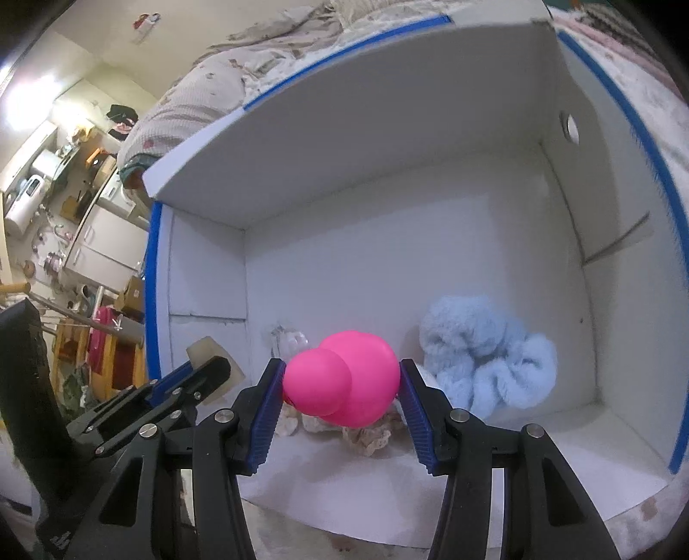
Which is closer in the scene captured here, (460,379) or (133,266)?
(460,379)

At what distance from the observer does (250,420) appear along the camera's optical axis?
7.5 centimetres

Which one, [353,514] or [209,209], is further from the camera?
[209,209]

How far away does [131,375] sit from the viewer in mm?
1321

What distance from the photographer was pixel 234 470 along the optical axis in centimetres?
6.1

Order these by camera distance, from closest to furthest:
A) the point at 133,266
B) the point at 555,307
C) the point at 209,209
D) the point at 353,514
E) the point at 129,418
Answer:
1. the point at 353,514
2. the point at 129,418
3. the point at 555,307
4. the point at 209,209
5. the point at 133,266

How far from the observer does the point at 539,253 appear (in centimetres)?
15.2

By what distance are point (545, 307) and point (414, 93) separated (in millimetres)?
168

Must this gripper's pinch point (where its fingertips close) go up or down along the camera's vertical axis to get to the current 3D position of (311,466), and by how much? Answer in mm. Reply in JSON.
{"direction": "down", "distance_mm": 74}

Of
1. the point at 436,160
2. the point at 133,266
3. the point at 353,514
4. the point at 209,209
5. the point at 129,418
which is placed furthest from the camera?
the point at 133,266

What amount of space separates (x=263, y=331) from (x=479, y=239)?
0.720 feet

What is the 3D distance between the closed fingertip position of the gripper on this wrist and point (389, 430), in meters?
0.069

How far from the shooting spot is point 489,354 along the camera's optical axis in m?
0.137

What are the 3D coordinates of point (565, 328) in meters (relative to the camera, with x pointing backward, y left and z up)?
(-0.139, -0.159, -0.021)

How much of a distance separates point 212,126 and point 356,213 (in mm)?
243

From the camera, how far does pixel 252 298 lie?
0.916 feet

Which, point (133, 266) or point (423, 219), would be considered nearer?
point (423, 219)

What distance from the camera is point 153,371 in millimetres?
172

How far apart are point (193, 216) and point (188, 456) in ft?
0.795

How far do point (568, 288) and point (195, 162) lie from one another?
29.5cm

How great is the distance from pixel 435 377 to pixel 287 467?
0.114m

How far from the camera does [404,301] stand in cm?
20.0

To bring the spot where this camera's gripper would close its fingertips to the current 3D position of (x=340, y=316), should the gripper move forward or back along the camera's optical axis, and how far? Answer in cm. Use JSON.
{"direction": "forward", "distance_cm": 9.6}

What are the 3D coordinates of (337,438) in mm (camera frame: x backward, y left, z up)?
(-189, 4, -110)

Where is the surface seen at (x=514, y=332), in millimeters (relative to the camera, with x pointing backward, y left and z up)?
(-142, -109, -22)

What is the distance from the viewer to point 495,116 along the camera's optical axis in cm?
13.2

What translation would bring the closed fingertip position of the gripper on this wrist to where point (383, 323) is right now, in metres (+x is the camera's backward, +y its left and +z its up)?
(-0.077, -0.031, 0.017)
